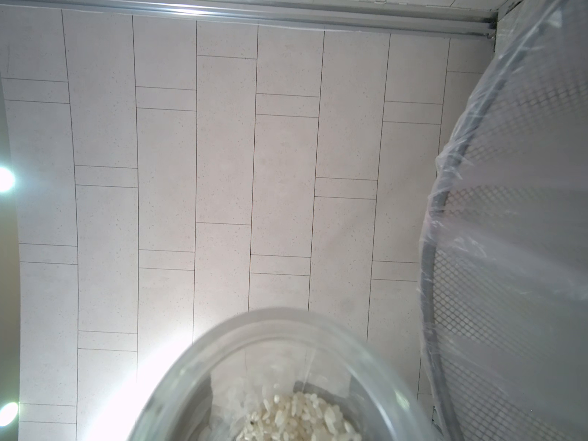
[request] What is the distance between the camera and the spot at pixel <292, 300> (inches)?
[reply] 21.4 inches from the camera.
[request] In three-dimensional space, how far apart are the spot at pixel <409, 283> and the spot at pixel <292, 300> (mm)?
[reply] That's roughly 261 millimeters.
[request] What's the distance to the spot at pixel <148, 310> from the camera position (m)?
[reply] The spot at pixel <148, 310> sits about 0.516 meters away.
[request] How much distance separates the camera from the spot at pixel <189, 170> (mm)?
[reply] Its depth is about 517 millimeters.
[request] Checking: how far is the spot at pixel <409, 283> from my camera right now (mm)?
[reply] The spot at pixel <409, 283> sits about 561 millimeters away.
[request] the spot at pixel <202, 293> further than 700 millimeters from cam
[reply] no
